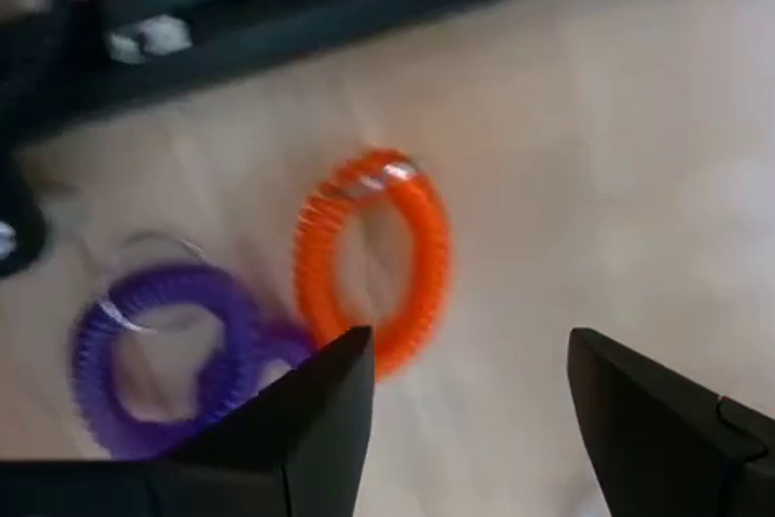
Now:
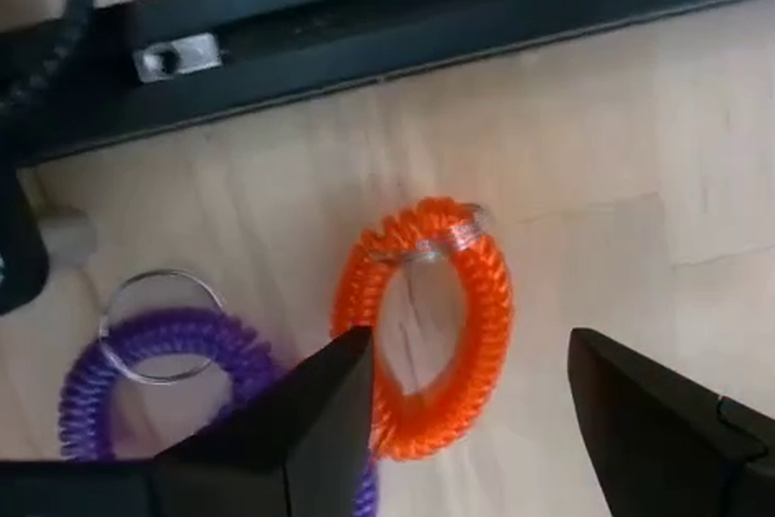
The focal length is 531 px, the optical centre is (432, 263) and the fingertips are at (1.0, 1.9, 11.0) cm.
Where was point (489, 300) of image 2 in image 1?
[434, 241]
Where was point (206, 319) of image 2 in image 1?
[196, 274]
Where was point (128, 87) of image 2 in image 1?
[112, 70]
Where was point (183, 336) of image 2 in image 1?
[177, 289]
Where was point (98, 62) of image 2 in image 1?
[81, 48]
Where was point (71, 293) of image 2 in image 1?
[67, 256]
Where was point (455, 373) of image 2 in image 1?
[407, 302]
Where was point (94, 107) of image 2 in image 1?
[80, 88]
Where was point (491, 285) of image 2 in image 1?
[435, 228]
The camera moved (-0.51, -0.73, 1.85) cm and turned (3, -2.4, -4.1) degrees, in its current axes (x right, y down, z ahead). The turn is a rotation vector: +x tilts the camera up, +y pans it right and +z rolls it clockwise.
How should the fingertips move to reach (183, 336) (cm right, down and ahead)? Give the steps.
Match in image 1: (177, 289)
Lens distortion: small
With the camera's turn undone = (177, 289) rotated by (-3, 2.4, 4.1) degrees = (201, 299)
Shift in y = 299 - 336 = -37 px
Pixels from centre = 299 - 263 = 36 px
Depth = (focal length * move down - pixels from centre * move ahead) / shift = (531 * (-0.73) - 36 * 1.85) / (-37) = (-387.63 - 66.6) / (-37) = -454.23 / (-37) = 12.3 cm
Right of the camera = (x - centre x) * depth / focal length = (183 - 432) * 12.3 / 531 = -5.8 cm
Down from the camera = (y - centre y) * depth / focal length = (336 - 263) * 12.3 / 531 = 1.7 cm
From the fingertips = (right, down, depth) - fingertips = (-5.8, 1.7, 12.3) - (1.0, 1.9, 11.0) = (-6.8, -0.2, 1.3) cm
If I closed now, would that point be between the fingertips? no
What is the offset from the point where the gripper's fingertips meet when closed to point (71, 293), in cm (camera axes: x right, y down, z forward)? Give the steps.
Match in image 1: (67, 256)
Lens distortion: small
With the camera's turn undone = (67, 256) rotated by (-3, 2.4, 4.1) degrees = (99, 259)
Shift in y = 259 - 293 = -34 px
Pixels from centre = 259 - 263 = -4 px
Depth = (focal length * move down - pixels from centre * move ahead) / shift = (531 * (-0.73) - (-4) * 1.85) / (-34) = (-387.63 - (-7.4)) / (-34) = -380.23 / (-34) = 11.2 cm
Right of the camera = (x - centre x) * depth / focal length = (71 - 432) * 11.2 / 531 = -7.6 cm
Down from the camera = (y - centre y) * depth / focal length = (293 - 263) * 11.2 / 531 = 0.6 cm
From the fingertips = (right, down, depth) - fingertips = (-7.6, 0.6, 11.2) - (1.0, 1.9, 11.0) = (-8.6, -1.3, 0.2) cm
If I closed now, would that point be between the fingertips? no
